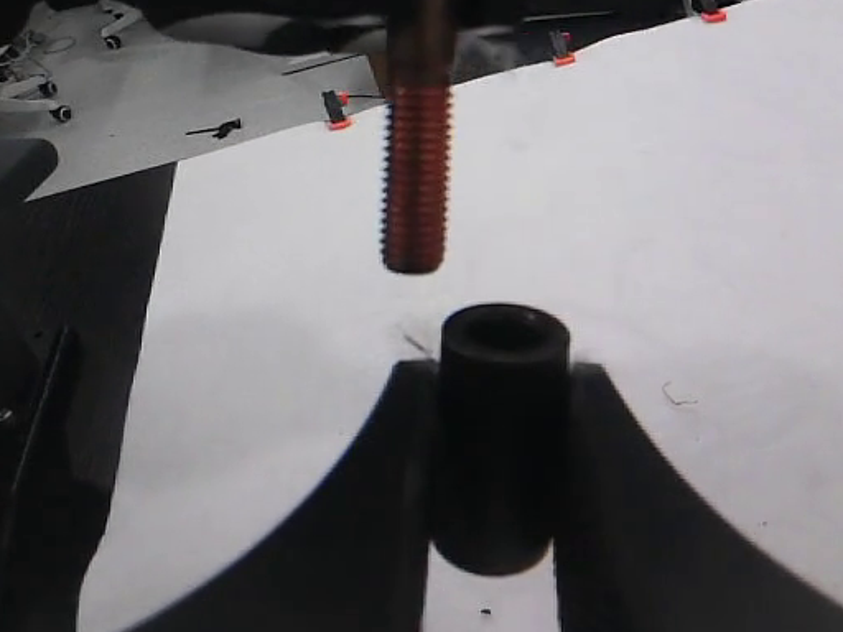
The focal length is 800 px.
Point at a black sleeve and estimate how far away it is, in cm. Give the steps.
Position in the image: (506, 433)
Opposite edges: (492, 575), (510, 305)
Span in pixels = sqrt((510 - 492)^2 + (575 - 305)^2) = 271 px
Real span: about 3.4 cm
Depth = focal length * real span / span in pixels = 800 * 3.4 / 271 = 10.0 cm
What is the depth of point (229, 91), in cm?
283.7
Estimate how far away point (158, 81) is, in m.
3.072
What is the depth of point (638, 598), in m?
0.065
